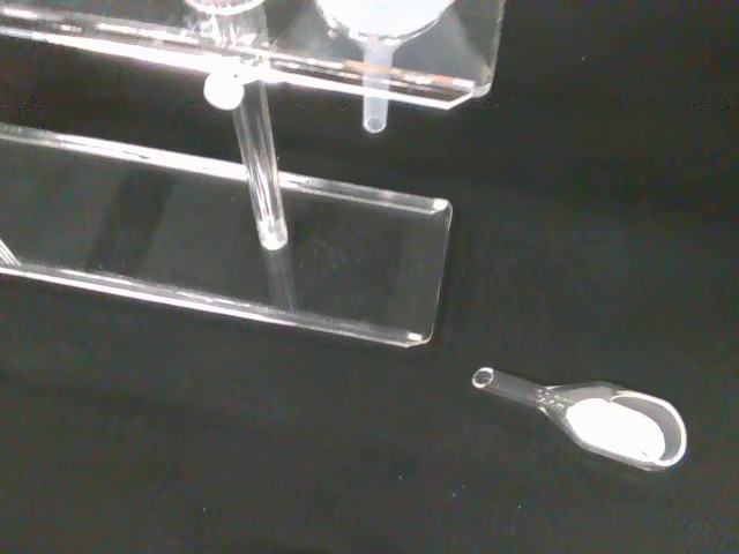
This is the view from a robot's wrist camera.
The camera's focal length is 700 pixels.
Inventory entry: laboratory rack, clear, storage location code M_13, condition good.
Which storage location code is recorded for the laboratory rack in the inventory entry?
The recorded storage location code is M_13.
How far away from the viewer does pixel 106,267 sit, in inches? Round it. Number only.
16
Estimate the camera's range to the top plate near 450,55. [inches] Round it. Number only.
9
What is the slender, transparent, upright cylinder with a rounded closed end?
A test tube
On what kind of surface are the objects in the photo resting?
The objects are resting on a plain, dark, nearly black surface.
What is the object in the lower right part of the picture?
It is a clear, scoop-like vessel with a narrow hollow stem, containing something white.
